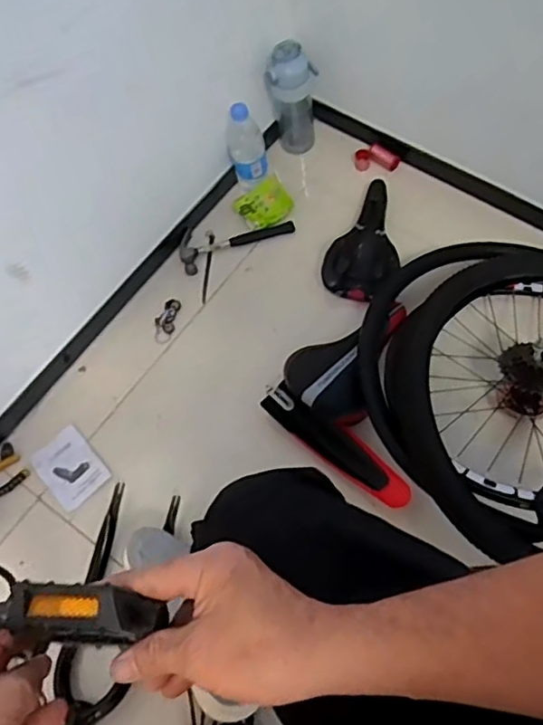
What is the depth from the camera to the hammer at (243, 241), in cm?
122.9
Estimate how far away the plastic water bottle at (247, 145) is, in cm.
118.4
